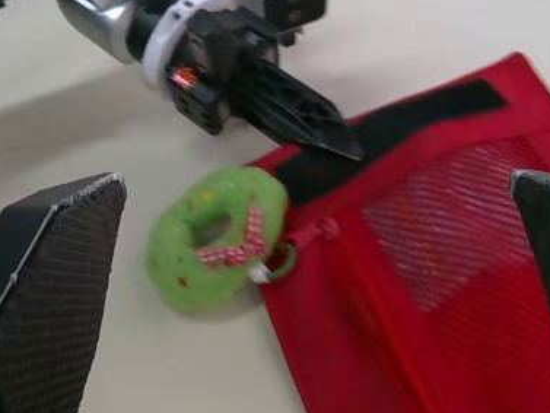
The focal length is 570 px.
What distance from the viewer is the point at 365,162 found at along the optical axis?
293mm

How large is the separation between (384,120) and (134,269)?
15.2 centimetres

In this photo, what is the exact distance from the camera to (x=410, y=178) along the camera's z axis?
0.283m

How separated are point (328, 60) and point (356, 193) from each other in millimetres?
139

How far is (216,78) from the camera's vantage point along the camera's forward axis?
0.979ft

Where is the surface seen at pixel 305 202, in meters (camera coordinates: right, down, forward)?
(0.015, -0.003, 0.283)

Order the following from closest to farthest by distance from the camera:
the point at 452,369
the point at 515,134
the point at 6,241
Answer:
the point at 6,241 < the point at 452,369 < the point at 515,134

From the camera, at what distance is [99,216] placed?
0.294 ft

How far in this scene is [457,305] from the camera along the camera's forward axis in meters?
0.244

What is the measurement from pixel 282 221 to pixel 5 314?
8.42 inches

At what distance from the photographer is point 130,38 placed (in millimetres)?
318

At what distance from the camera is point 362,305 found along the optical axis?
24.7 cm

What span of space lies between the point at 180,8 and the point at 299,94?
79 millimetres

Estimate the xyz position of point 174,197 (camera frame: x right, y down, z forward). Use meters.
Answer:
(-0.054, -0.005, 0.304)

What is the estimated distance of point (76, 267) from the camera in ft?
0.256

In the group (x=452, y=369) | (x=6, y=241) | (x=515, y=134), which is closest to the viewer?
(x=6, y=241)

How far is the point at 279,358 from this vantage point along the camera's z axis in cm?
24.2

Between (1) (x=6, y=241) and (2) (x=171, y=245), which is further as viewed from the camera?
(2) (x=171, y=245)

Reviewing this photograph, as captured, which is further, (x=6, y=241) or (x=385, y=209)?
(x=385, y=209)

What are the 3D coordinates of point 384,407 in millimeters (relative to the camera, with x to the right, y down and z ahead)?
(41, 74, 219)

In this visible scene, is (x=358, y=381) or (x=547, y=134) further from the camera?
(x=547, y=134)

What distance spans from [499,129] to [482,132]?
0.034 feet

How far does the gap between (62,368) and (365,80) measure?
12.72 inches
